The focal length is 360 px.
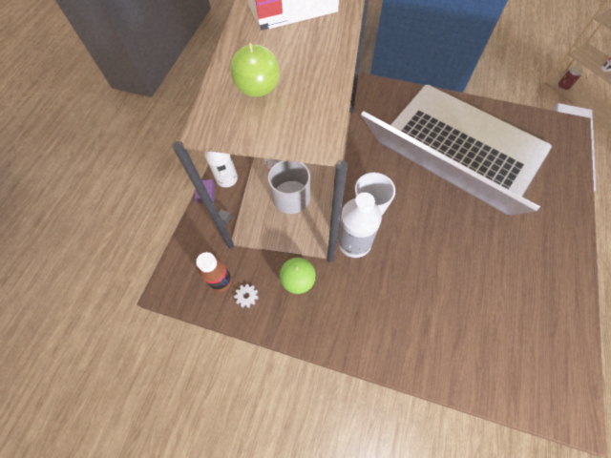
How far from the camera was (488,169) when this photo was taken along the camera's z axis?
0.776 m

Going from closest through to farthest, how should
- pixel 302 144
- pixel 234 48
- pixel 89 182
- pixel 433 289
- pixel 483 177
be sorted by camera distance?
pixel 302 144 → pixel 234 48 → pixel 483 177 → pixel 433 289 → pixel 89 182

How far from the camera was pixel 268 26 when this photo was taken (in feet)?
1.737

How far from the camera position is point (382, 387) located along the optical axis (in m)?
1.417

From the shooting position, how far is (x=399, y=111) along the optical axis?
869mm

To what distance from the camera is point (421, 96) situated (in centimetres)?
87.2

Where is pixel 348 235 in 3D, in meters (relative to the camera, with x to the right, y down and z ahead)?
(0.076, 0.011, 0.628)

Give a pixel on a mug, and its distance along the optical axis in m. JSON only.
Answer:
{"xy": [289, 182], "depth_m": 0.775}

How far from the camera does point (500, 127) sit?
82.6 centimetres

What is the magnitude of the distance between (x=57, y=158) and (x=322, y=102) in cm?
203.1

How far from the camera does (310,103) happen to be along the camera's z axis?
1.531ft

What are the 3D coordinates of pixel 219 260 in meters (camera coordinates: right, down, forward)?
(-0.151, 0.054, 0.622)

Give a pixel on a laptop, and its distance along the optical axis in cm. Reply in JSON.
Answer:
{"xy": [466, 145], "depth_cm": 80.4}

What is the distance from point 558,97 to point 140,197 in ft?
7.872

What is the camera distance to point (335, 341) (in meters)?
0.637

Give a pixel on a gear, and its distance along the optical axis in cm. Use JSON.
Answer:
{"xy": [249, 299], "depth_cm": 66.6}

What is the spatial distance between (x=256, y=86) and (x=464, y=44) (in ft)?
5.746

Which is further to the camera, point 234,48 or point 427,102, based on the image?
point 427,102

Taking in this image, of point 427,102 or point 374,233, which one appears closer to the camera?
point 374,233

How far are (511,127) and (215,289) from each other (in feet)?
2.461

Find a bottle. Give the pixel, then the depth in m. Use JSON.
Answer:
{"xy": [221, 168], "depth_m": 0.722}
